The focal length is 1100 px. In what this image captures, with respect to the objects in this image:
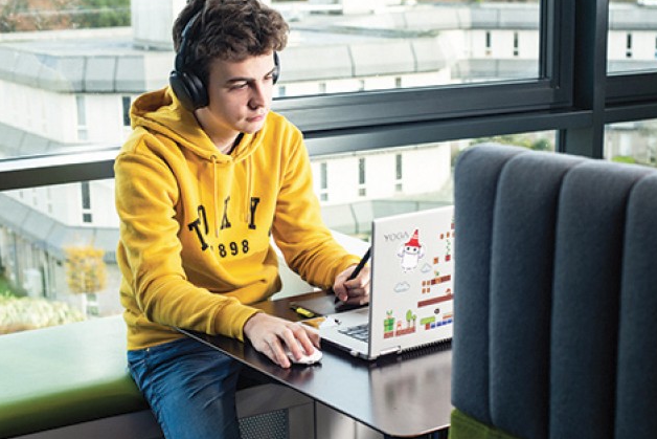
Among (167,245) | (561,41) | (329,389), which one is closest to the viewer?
(329,389)

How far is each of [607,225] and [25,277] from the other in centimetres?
176

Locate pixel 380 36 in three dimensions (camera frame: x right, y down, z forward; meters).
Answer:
(0.15, -0.52, 3.11)

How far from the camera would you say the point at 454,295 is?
1.52 meters

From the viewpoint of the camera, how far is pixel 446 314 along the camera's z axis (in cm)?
196

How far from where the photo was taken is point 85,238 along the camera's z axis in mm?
2764

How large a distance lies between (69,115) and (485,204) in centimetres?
152

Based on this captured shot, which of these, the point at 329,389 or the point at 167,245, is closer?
the point at 329,389

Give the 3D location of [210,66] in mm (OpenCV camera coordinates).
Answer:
(-232, -301, 2171)

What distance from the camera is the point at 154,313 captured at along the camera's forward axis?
6.90ft

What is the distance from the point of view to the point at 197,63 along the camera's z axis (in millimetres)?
2179

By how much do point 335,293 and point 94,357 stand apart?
0.56 m

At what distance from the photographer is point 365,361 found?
190 cm

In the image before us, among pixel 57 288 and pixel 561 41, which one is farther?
pixel 561 41

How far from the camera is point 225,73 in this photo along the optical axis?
2161 millimetres

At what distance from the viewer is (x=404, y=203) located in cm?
328

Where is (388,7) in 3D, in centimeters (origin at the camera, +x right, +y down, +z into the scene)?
(17, -60, 311)

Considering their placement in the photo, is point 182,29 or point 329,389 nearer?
point 329,389

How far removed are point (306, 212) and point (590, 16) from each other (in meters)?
1.33

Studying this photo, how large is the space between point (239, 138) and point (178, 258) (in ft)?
1.07

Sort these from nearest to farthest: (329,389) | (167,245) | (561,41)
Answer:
1. (329,389)
2. (167,245)
3. (561,41)

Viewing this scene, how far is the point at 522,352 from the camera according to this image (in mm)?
1419

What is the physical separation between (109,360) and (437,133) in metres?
1.21
